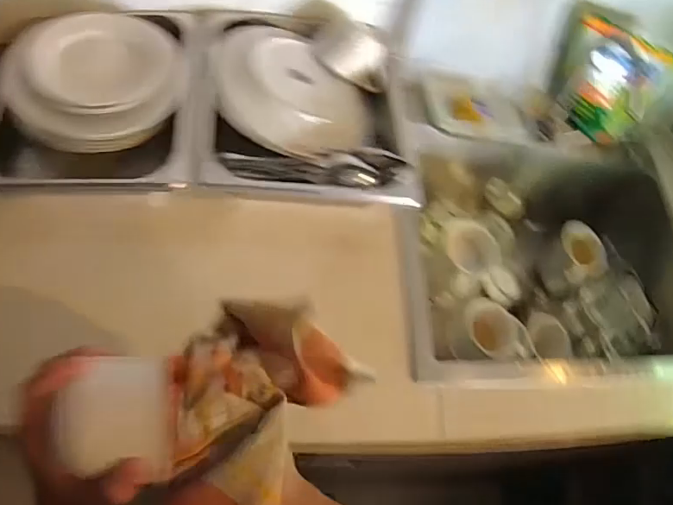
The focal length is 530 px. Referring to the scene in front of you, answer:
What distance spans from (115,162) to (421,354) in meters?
0.46

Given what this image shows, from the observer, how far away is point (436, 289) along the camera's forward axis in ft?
2.46

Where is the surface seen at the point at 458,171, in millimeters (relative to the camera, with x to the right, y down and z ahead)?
(228, -147, 946)

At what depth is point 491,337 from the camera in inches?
27.66

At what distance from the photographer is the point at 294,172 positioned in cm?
61.5

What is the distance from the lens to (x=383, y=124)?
74.6 centimetres

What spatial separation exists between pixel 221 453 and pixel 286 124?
436mm

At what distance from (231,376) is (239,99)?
1.343 ft

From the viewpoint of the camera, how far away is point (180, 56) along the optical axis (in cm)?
64.5

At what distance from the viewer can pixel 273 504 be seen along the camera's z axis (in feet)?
0.98

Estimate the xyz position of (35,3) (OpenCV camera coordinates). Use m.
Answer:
(-0.415, -0.390, 0.638)

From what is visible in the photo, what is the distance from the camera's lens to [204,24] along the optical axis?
2.272ft

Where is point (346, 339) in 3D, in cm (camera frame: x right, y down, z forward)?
(1.2, 9.1, 56.1)

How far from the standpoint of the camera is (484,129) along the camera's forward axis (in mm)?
758

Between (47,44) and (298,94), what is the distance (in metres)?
0.32

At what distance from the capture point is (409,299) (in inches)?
24.22
